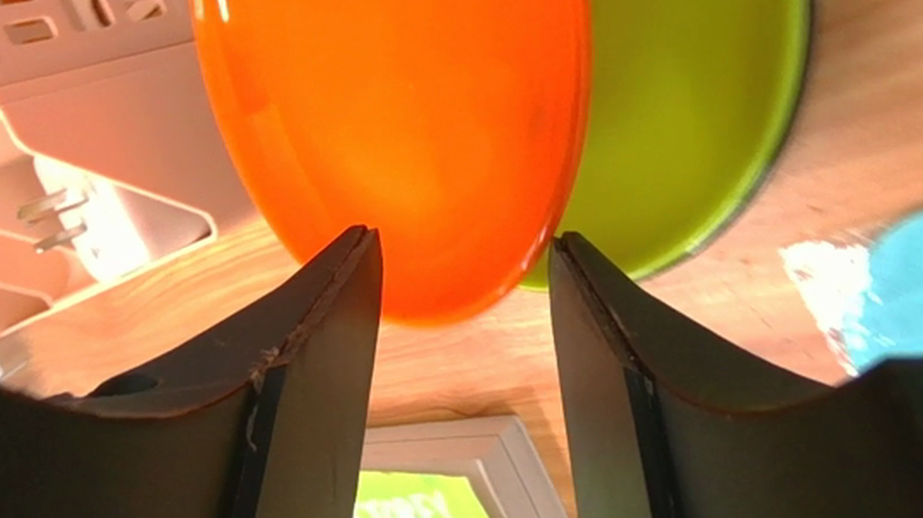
The fingertips would come level with the green plate located at (701, 5) after a forward move of 2 inches.
With the gripper as reference, the green plate located at (701, 5) sits to the right.
